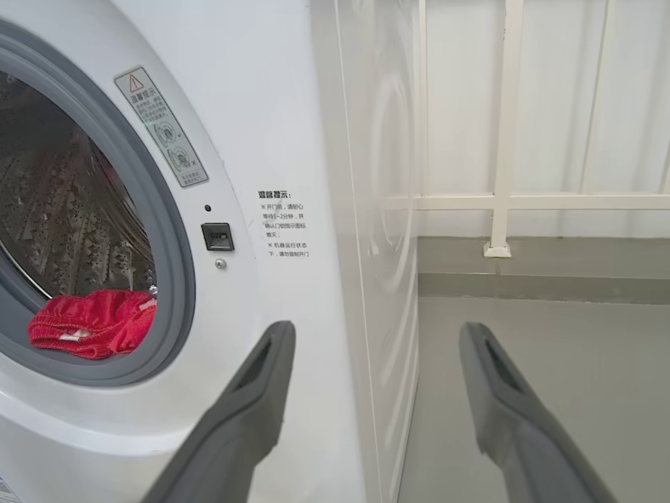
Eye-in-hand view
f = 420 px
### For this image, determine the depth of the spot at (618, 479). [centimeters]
53.9 cm

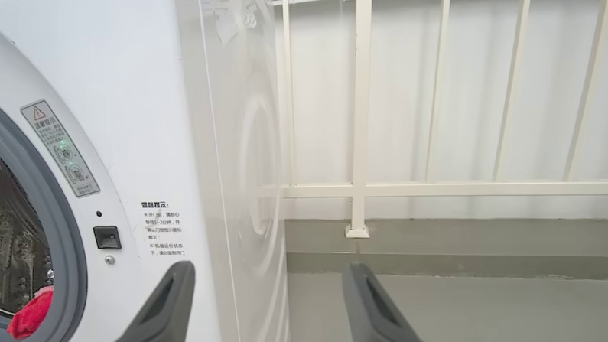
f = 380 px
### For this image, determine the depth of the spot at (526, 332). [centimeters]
82.2 cm

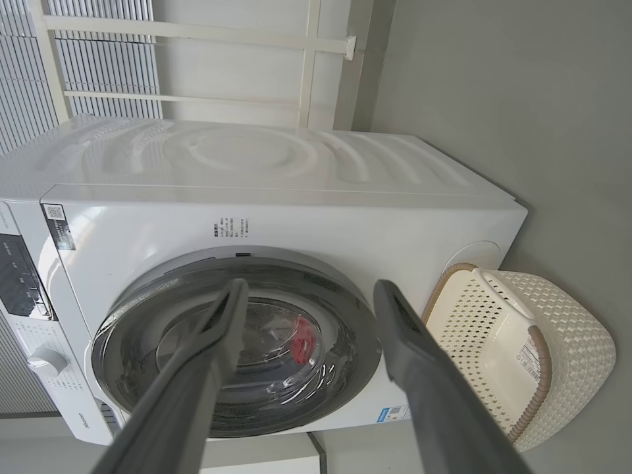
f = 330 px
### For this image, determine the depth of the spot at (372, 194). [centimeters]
47.9 cm

